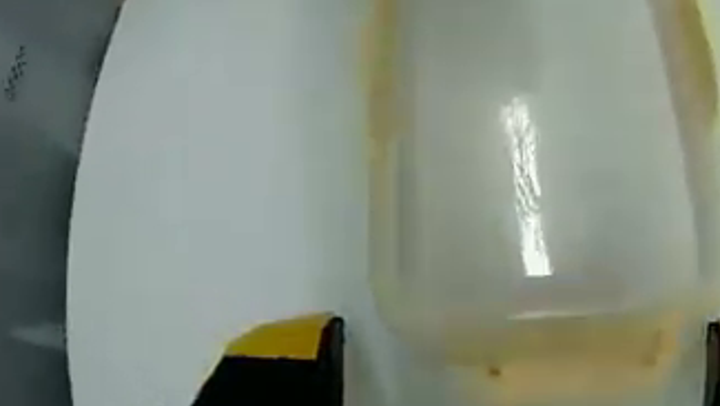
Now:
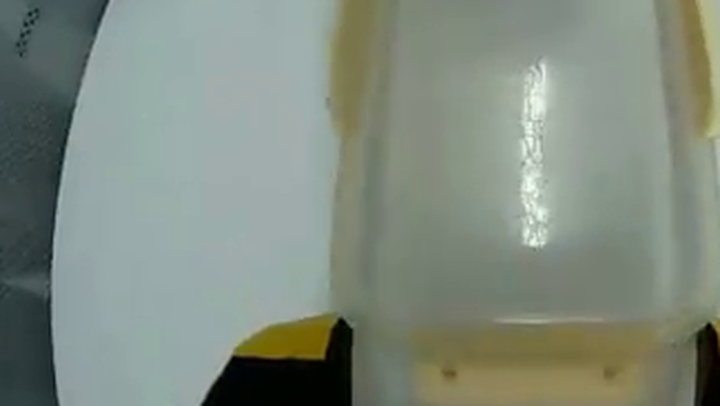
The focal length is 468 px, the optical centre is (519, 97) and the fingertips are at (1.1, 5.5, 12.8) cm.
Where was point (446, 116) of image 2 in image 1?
[461, 128]
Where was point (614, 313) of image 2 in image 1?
[637, 306]
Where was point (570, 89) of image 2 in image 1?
[578, 100]
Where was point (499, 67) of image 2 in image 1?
[508, 80]
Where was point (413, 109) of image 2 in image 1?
[428, 123]
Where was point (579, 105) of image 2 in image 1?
[587, 114]
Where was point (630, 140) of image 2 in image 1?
[640, 144]
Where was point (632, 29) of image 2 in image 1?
[633, 40]
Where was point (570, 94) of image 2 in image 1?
[578, 104]
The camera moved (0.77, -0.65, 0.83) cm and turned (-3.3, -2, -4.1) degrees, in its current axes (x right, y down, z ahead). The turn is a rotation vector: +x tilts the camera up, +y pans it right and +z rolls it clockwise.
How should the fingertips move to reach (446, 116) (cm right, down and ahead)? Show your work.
Same point in image 1: (461, 128)
Lens distortion: small
With the camera's turn undone = (461, 128) rotated by (3.3, 2, 4.1) degrees = (477, 97)
Shift in x = 477 − 446 = 31 px
Pixels from centre = 477 − 519 = -42 px
Depth = (focal length × move right − pixels from centre × move ahead) / shift = (468 × 0.77 − (-42) × 0.83) / 31 = (360.36 − (-34.86)) / 31 = 395.22 / 31 = 12.7 cm
Right of the camera = (x − centre x) × depth / focal length = (446 − 519) × 12.7 / 468 = -2.0 cm
Down from the camera = (y − centre y) × depth / focal length = (116 − 97) × 12.7 / 468 = 0.5 cm
Offset = (right, down, depth) − fingertips = (-2.0, 0.5, 12.7) − (1.1, 5.5, 12.8) = (-3.1, -5.0, -0.1) cm
Would the fingertips close on that exact spot? no
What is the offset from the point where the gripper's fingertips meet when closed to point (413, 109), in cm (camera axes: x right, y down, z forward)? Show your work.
Same point in image 1: (428, 123)
Lens distortion: small
With the camera's turn undone = (428, 123) rotated by (3.3, 2, 4.1) degrees = (444, 90)
Shift in x = 444 − 413 = 31 px
Pixels from centre = 444 − 519 = -75 px
Depth = (focal length × move right − pixels from centre × move ahead) / shift = (468 × 0.77 − (-75) × 0.83) / 31 = (360.36 − (-62.25)) / 31 = 422.61 / 31 = 13.6 cm
Right of the camera = (x − centre x) × depth / focal length = (413 − 519) × 13.6 / 468 = -3.1 cm
Down from the camera = (y − centre y) × depth / focal length = (109 − 97) × 13.6 / 468 = 0.3 cm
Offset = (right, down, depth) − fingertips = (-3.1, 0.3, 13.6) − (1.1, 5.5, 12.8) = (-4.2, -5.2, 0.8) cm
Would the fingertips close on that exact spot? no
